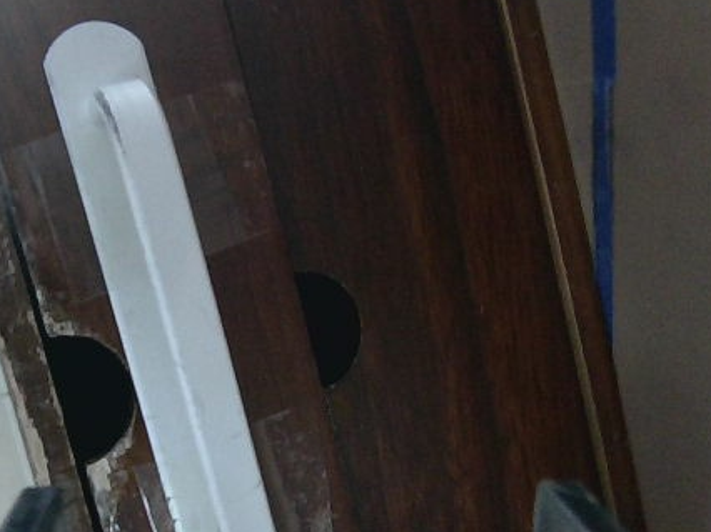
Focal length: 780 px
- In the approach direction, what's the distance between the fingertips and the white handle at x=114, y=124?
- Approximately 5.4 centimeters.
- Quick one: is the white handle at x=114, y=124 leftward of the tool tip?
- yes
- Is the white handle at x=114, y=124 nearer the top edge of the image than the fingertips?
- Yes.
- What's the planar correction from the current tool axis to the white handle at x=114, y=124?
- Left by 4.5 centimeters and up by 7.3 centimeters.
